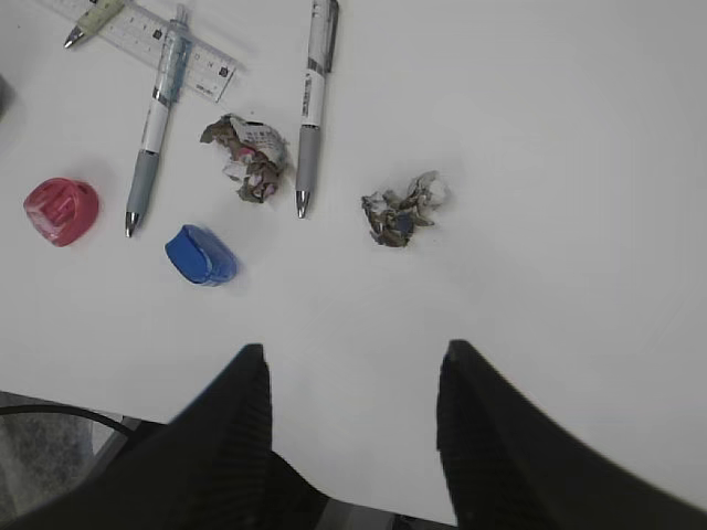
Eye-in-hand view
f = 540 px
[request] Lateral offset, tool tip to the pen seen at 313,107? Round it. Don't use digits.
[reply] two centimetres left
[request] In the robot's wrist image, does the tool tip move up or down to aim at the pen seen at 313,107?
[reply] up
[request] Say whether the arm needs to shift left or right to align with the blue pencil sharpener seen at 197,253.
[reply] left
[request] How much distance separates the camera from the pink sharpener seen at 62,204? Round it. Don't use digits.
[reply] thirty-four centimetres
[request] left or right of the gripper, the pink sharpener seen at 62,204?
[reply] left
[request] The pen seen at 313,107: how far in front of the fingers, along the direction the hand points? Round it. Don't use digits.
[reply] twenty-three centimetres
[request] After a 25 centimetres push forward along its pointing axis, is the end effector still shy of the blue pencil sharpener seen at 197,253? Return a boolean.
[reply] false
